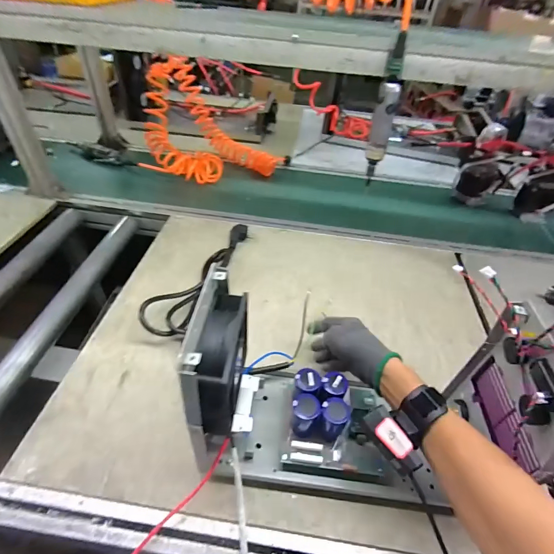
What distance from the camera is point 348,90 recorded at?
129.7cm

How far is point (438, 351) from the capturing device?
59.8 centimetres

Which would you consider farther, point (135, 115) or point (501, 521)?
point (135, 115)

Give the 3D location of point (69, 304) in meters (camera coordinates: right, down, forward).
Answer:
(-0.406, 0.054, 0.661)

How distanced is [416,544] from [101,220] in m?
0.955

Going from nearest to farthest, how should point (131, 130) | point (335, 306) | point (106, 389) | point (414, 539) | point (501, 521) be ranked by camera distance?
point (501, 521), point (414, 539), point (106, 389), point (335, 306), point (131, 130)

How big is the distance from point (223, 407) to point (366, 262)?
0.516 meters

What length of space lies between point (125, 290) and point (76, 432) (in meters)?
0.271

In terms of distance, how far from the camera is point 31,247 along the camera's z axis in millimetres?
767

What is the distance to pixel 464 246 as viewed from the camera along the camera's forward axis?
33.01 inches

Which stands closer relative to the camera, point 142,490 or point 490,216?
point 142,490

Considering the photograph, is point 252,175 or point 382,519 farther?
point 252,175

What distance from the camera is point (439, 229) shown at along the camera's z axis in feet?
3.379

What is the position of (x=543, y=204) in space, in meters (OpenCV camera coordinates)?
(0.735, -0.200, 0.931)

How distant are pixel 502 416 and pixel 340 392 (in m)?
0.193

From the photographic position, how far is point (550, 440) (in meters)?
0.319

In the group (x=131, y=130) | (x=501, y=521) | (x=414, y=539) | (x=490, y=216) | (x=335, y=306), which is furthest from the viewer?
(x=131, y=130)

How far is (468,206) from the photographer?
1.045 m

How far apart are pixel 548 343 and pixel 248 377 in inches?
13.10

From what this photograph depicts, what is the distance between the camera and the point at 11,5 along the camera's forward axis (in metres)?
0.633

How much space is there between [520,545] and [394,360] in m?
0.186

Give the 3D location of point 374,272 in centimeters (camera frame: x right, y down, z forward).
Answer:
(21.0, -0.9, 72.7)

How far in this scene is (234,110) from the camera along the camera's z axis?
1.433 metres
